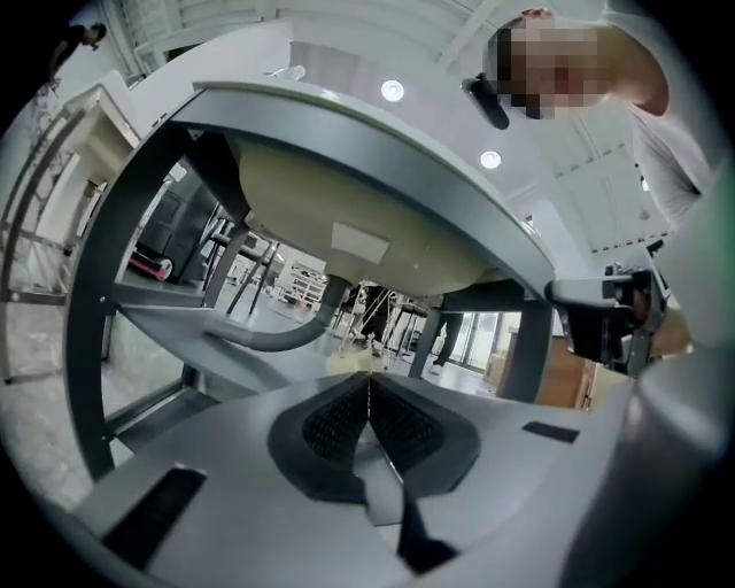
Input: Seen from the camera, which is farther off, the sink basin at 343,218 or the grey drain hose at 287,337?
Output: The grey drain hose.
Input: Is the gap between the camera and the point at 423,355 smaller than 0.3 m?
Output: No.
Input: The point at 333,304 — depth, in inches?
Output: Around 11.8 in.
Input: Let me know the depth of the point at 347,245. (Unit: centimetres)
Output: Around 25.9 cm.
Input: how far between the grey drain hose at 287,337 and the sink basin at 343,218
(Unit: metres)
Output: Around 0.209 m.
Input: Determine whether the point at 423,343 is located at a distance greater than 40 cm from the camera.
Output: Yes.
